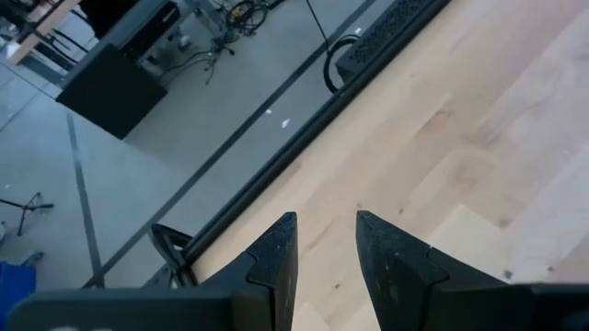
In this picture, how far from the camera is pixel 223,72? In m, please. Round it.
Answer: about 2.32 meters
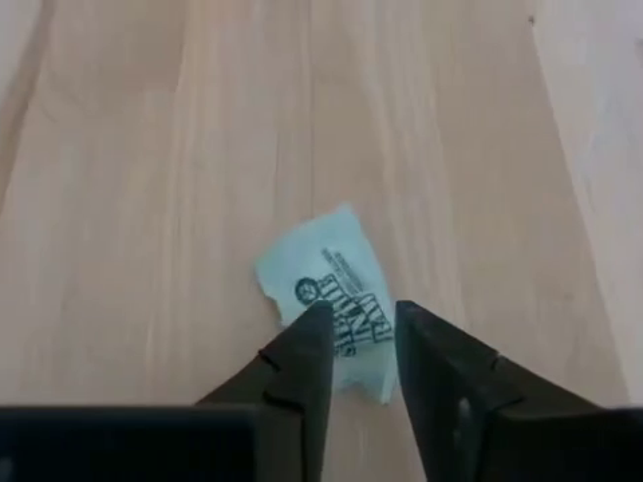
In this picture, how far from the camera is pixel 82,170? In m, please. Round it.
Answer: about 0.13 meters
